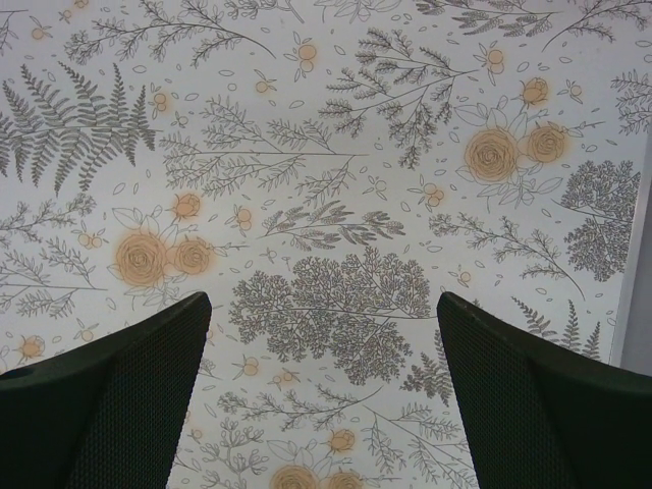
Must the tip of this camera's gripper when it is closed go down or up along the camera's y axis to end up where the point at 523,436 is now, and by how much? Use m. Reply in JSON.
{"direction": "down", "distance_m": 0.021}

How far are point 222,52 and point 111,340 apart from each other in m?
0.265

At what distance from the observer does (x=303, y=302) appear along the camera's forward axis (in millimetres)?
310

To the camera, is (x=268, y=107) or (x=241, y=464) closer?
(x=268, y=107)

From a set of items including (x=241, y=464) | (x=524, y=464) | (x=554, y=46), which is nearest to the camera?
(x=524, y=464)

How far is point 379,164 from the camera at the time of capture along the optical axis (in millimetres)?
301

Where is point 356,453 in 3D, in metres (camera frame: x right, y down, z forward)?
(0.024, 0.163, 0.317)

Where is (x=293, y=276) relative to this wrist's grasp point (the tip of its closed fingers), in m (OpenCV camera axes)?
(-0.024, 0.002, 0.160)

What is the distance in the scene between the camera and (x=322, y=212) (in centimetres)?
30.5

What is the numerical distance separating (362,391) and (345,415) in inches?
0.91

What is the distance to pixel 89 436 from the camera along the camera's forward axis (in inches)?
2.95

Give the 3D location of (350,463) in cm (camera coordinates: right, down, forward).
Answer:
(2.0, 17.1, 31.8)

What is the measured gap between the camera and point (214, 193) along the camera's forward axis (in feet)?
1.005

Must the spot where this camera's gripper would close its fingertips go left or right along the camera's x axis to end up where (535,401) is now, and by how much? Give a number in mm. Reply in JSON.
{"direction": "right", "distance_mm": 43}

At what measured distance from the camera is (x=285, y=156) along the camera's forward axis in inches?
11.91

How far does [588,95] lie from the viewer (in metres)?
0.291

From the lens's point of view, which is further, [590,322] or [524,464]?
[590,322]

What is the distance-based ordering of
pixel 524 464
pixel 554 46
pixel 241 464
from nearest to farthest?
pixel 524 464 → pixel 554 46 → pixel 241 464

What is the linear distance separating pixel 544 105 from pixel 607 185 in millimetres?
77

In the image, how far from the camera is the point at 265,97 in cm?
30.0

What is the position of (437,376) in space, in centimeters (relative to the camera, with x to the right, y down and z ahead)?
(8.6, 9.9, 31.1)

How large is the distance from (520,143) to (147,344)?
0.291 metres

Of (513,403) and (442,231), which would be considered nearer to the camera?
(513,403)

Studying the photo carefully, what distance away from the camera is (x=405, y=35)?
29.3 cm

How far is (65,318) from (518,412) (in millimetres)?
341

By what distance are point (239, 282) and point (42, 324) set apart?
16.5cm

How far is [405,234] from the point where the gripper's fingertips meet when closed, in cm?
16.9
